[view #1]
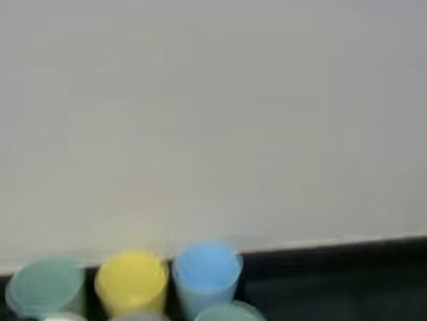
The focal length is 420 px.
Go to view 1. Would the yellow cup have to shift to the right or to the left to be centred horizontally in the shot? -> right
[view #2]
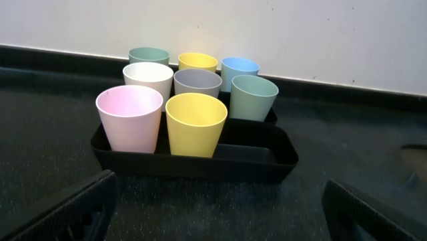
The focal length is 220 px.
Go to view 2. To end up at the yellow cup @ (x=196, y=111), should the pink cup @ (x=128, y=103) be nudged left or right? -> right
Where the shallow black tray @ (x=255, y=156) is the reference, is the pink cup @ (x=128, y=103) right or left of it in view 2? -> left
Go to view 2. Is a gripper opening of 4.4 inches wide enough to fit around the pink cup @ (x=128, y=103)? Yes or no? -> yes
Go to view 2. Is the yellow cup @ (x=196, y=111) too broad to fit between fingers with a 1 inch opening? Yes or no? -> yes
